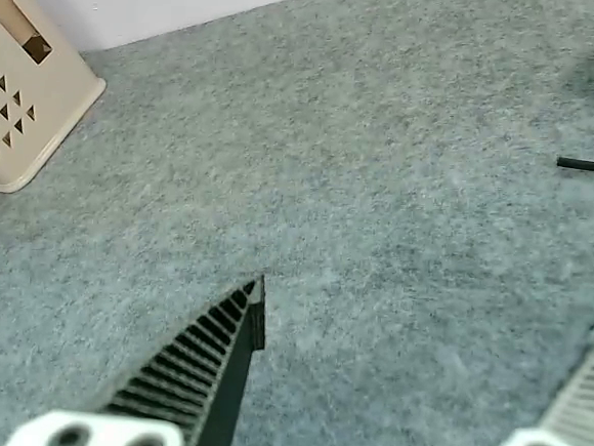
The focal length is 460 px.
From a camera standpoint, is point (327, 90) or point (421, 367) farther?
point (327, 90)

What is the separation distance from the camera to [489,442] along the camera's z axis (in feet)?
0.511

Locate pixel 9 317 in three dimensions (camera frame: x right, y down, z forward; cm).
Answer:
(-17.6, 5.8, 28.0)

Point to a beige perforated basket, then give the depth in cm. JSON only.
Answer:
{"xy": [10, 77], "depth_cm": 35.9}

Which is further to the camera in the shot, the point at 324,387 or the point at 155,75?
the point at 155,75

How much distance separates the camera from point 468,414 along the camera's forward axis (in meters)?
0.163

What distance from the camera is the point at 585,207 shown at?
0.195 metres

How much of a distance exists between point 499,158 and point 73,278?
250 mm

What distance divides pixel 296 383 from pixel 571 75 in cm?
20.7

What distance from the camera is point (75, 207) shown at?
1.079 ft

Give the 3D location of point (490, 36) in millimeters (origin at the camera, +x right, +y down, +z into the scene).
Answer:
(117, -113, 285)

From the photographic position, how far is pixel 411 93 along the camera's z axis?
27.7 centimetres

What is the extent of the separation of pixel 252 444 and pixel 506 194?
0.500ft

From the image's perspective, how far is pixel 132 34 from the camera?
482mm

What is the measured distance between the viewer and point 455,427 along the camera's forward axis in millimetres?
162

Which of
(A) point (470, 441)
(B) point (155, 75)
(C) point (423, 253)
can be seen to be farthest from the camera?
(B) point (155, 75)

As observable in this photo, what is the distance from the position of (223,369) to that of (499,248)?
0.470 feet

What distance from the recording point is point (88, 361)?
0.238 metres
